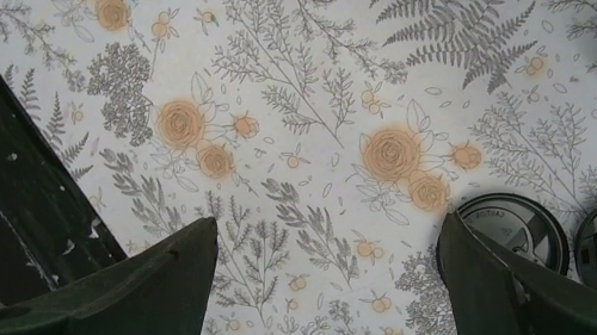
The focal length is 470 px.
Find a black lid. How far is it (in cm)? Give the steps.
Location: (512, 219)
Edge pixels: (471, 200), (567, 248)
Apparent size = √((567 − 471)² + (248 − 200)²) = 107 px
Physical size ≈ 7.5 cm
Depth = focal length × physical size / apparent size = 470 × 7.5 / 107 = 32.9 cm
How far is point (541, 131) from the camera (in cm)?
34.4
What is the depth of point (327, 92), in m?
0.362
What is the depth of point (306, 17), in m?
0.358
